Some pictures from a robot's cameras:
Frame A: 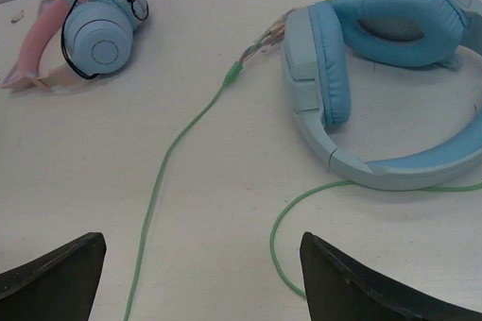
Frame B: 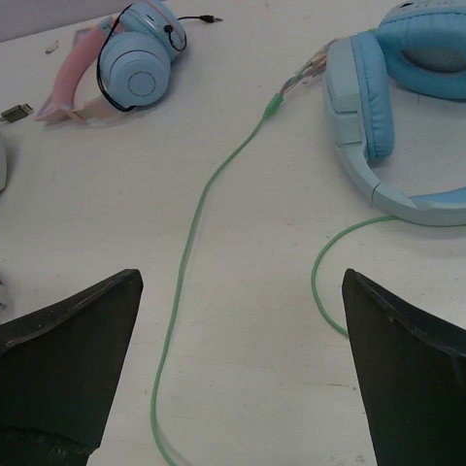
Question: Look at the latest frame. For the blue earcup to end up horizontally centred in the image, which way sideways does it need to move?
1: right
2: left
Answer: 2

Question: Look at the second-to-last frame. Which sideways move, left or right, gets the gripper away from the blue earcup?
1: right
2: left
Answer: 2

